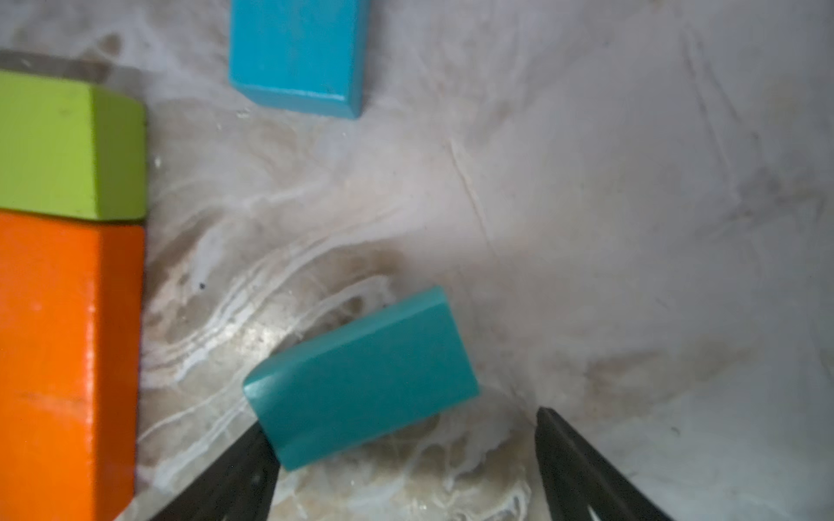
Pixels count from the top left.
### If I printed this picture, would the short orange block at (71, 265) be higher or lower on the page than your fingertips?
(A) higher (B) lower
(A) higher

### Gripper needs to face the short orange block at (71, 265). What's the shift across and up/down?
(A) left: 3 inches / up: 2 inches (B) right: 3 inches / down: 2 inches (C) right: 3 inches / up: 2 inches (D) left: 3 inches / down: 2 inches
(A) left: 3 inches / up: 2 inches

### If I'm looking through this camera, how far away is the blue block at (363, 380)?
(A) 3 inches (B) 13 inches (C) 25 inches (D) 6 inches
(A) 3 inches

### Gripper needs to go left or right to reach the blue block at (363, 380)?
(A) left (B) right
(A) left

